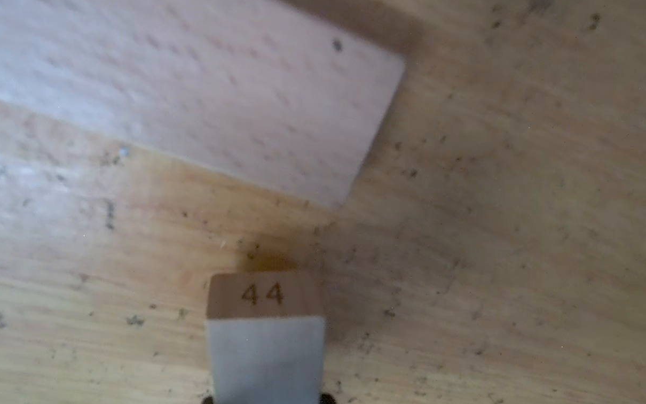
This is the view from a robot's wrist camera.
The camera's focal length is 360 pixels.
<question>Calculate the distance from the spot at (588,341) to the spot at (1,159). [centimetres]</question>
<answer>roughly 17.1 cm</answer>
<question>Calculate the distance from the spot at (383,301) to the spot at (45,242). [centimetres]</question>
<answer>roughly 8.5 cm</answer>
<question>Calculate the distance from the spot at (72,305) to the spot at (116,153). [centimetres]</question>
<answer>roughly 3.8 cm</answer>
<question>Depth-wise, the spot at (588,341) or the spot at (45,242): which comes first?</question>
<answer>the spot at (45,242)</answer>
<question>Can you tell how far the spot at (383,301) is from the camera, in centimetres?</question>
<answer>roughly 10.2 cm</answer>
